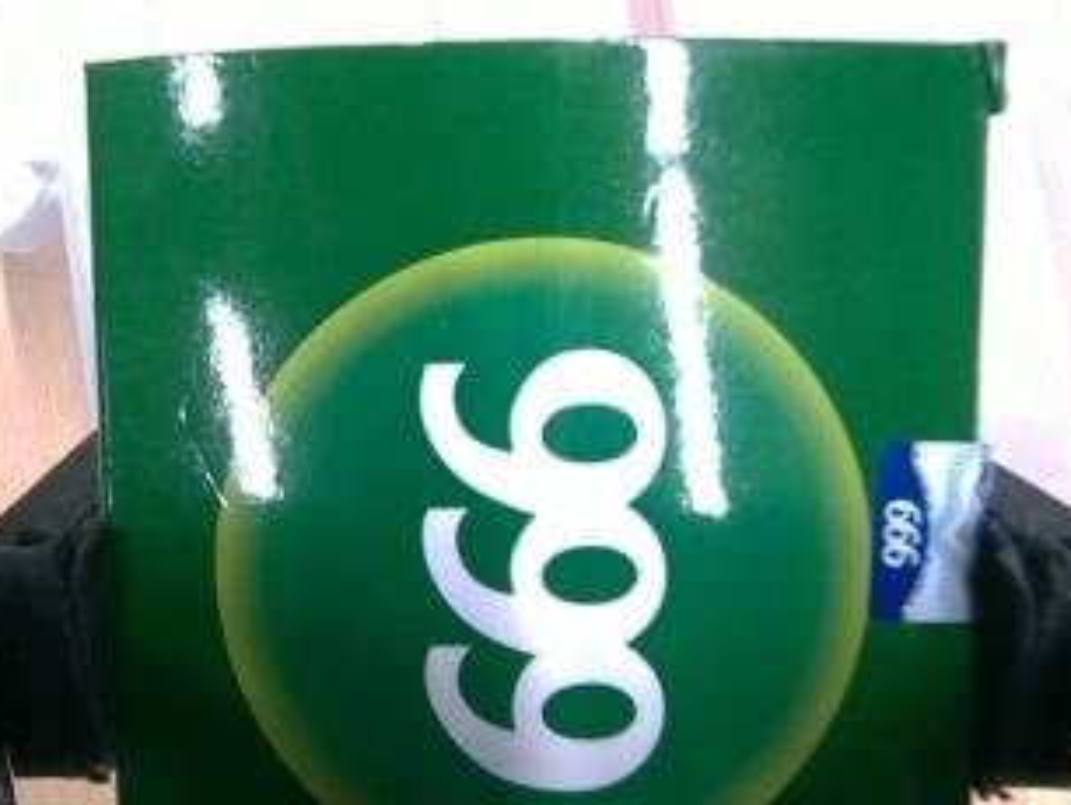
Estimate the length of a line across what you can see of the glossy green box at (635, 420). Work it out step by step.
True size ≈ 7.7 cm
Edge pixels: (103, 420), (974, 420)
Apparent size = 974 − 103 = 871 px
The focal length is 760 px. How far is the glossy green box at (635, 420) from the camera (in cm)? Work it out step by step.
Distance = focal length × true size ÷ apparent size = 760 × 7.7 ÷ 871 = 6.7 cm
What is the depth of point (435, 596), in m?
0.07
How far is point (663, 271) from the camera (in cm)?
6.4
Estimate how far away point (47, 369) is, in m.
0.23
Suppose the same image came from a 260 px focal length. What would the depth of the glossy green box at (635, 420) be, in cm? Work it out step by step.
Distance = focal length × true size ÷ apparent size = 260 × 7.7 ÷ 871 = 2.3 cm
